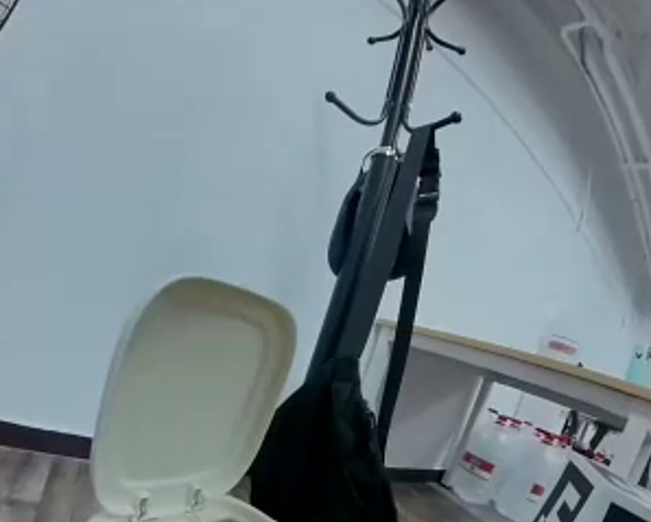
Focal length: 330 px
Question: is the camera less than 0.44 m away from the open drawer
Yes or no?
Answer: I can't find the open drawer in this picture.

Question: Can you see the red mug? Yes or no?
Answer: no

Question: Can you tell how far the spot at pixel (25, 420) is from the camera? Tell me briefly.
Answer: The spot at pixel (25, 420) sits about 0.69 m away.

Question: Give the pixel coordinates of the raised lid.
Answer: (193, 387)

